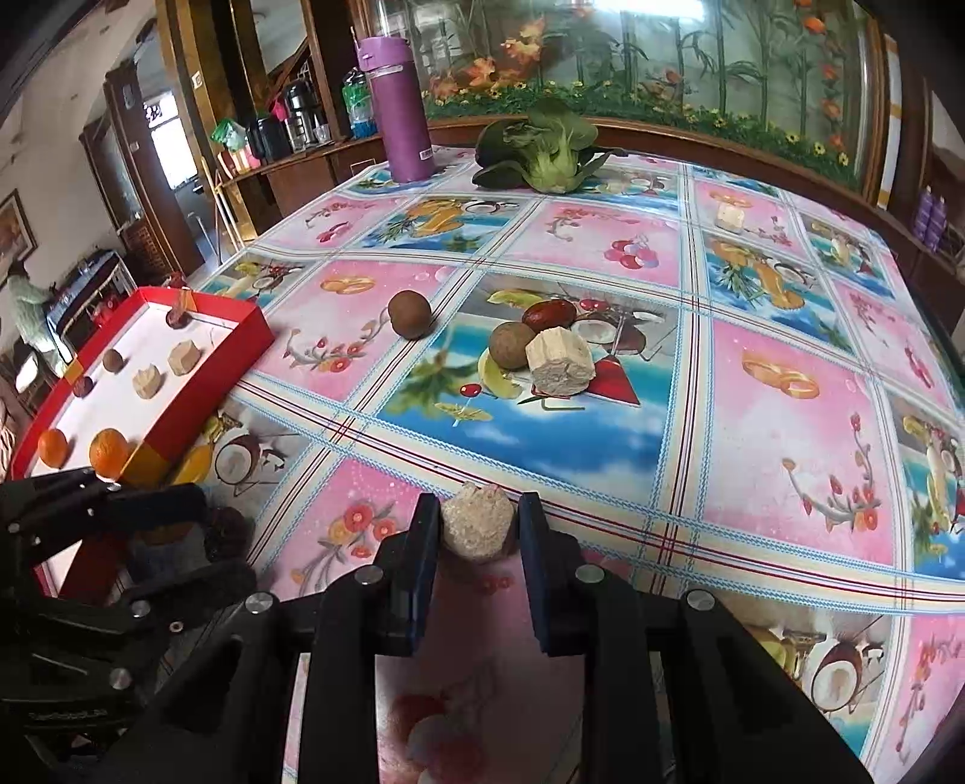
> What vertical direction in the picture is the big pale chunk at <560, 363> from the purple bottle, up or down?
Down.
> The brown round fruit at <409, 314> is fixed. To meet it, should the leafy green vegetable go farther from the camera or closer to the camera? Reply with one of those two words.
Closer.
> Is the brown round fruit at <409, 314> too wide for a parallel gripper with a 5 cm stroke? Reply YES or NO.
NO.
> quick one: does the red date move right or left to get to the purple bottle?
Left.
> For the pale beige chunk at <477, 529> to reach the brown round fruit at <409, 314>, which depth direction relative to the camera is needed: farther or closer?
Farther.
